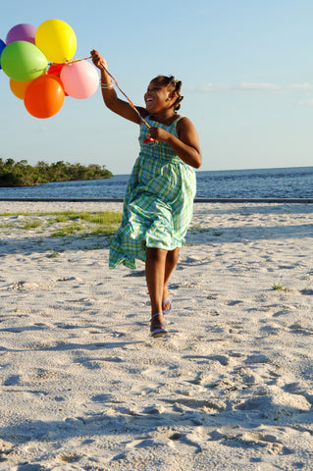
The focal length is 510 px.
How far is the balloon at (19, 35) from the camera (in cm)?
440.2
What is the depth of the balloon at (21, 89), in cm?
438.3
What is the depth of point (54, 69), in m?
4.340
